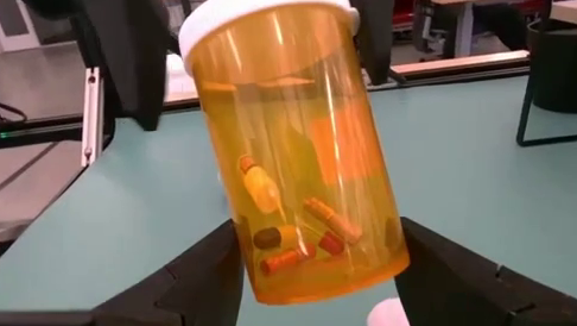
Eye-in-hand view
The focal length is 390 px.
In three-dimensional space, how far apart are pixel column 388, row 240 and pixel column 451, row 121?
a. 10.9 inches b. 17.8 inches c. 6.7 inches d. 29.1 inches
b. 17.8 inches

What's the camera's distance to pixel column 185, row 232?
a. 13.8 inches b. 7.0 inches
a. 13.8 inches

How far is pixel column 343, row 312 from me, looking through this camera?
a. 6.2 inches b. 10.1 inches
b. 10.1 inches

Determine whether pixel column 160, row 106 or pixel column 388, row 240 is closer to the camera.
a. pixel column 388, row 240 b. pixel column 160, row 106
a. pixel column 388, row 240

ok so pixel column 327, row 127 and pixel column 451, row 121, which one is further away from the camera in this shot
a. pixel column 327, row 127 b. pixel column 451, row 121
b. pixel column 451, row 121

What's the z-distance of pixel column 297, row 214 from the camera?
a. 6.3 inches b. 3.2 inches
b. 3.2 inches

